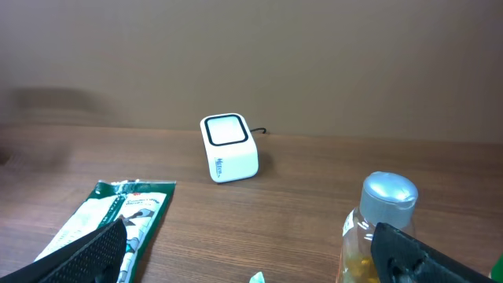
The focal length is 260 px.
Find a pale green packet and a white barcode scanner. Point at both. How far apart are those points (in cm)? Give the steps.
Pale green packet: at (134, 200), depth ~ 38.9 cm
White barcode scanner: at (229, 144), depth ~ 44.8 cm
Gap across the image ~ 16.7 cm
Depth gap = 44.8 - 38.9 = 5.9 cm
Distance = sqrt(gap across the image**2 + depth gap**2) = sqrt(16.7**2 + 5.9**2) = 17.7 cm
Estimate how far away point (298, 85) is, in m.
0.580
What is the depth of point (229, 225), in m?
0.357
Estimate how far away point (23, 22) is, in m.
0.657
